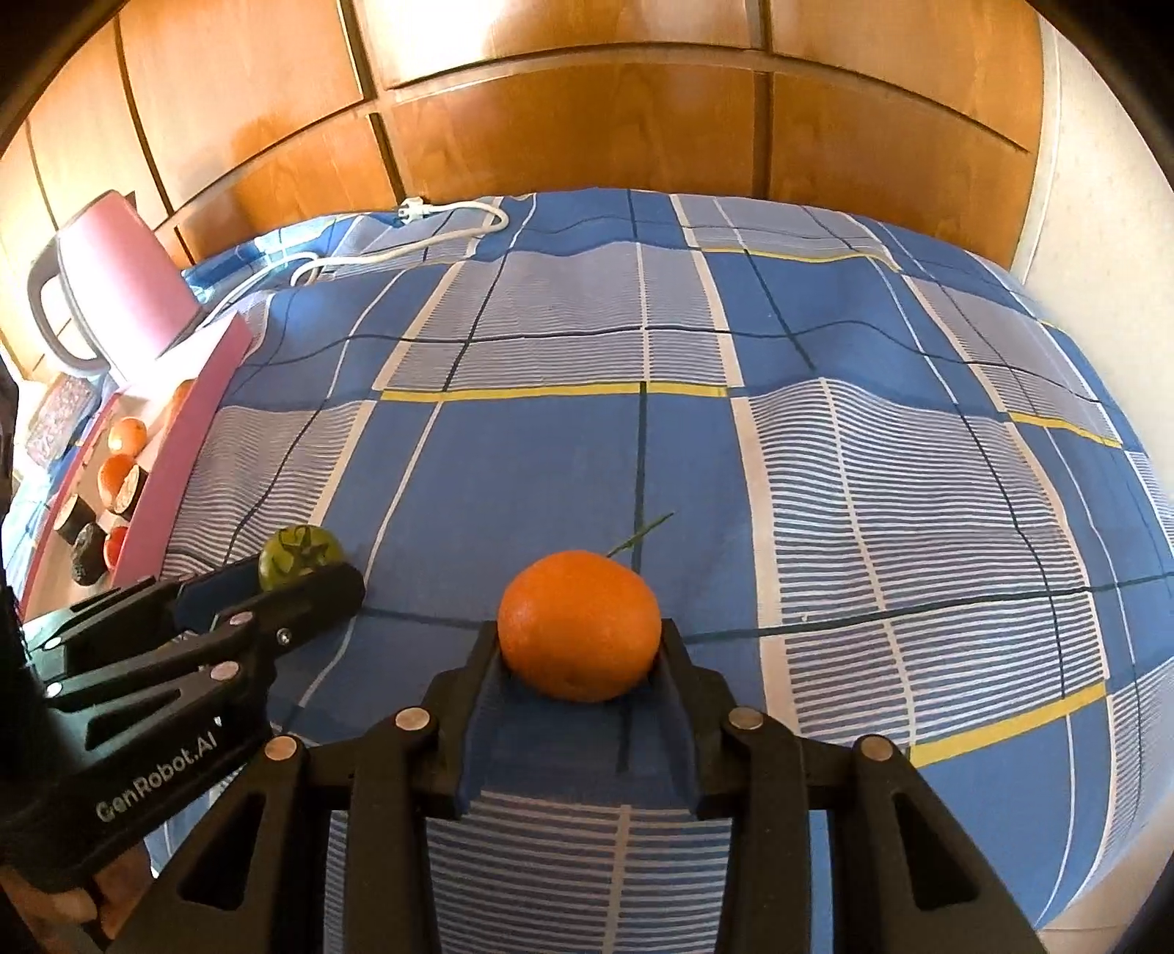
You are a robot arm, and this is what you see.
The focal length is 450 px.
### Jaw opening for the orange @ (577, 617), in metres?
0.038 m.

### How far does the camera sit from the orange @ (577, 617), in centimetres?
9.7 cm.

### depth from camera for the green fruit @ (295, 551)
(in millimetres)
126 mm.

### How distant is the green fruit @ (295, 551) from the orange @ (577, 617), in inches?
3.8 in.

